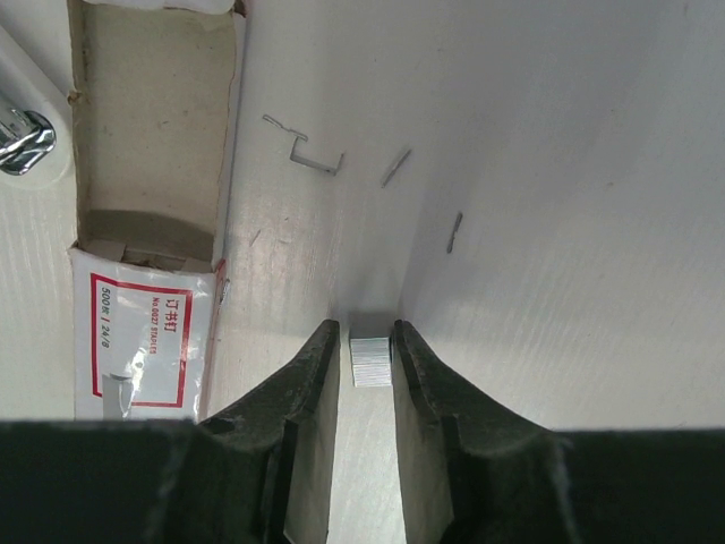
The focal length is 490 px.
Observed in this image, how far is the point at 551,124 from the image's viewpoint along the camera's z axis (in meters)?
0.122

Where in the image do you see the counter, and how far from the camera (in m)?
[623,227], 0.133 m

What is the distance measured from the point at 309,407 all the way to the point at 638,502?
0.059 meters

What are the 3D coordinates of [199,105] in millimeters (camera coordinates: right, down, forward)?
(-41, -42, 123)

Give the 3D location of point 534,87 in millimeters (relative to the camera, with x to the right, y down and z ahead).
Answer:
(42, -45, 118)

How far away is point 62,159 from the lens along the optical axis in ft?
0.425

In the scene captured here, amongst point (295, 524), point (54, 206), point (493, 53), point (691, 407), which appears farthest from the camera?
point (691, 407)

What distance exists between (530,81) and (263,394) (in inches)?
3.74

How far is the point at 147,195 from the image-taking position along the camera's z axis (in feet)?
0.438

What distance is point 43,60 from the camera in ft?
0.395

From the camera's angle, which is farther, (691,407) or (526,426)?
(691,407)

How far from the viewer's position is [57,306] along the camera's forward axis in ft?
0.495

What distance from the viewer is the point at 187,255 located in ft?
0.461

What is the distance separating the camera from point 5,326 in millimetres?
155

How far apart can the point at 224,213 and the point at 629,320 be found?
0.405 feet

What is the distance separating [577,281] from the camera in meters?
0.141

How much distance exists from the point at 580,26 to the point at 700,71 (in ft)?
0.105

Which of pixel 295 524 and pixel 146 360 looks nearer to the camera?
pixel 295 524
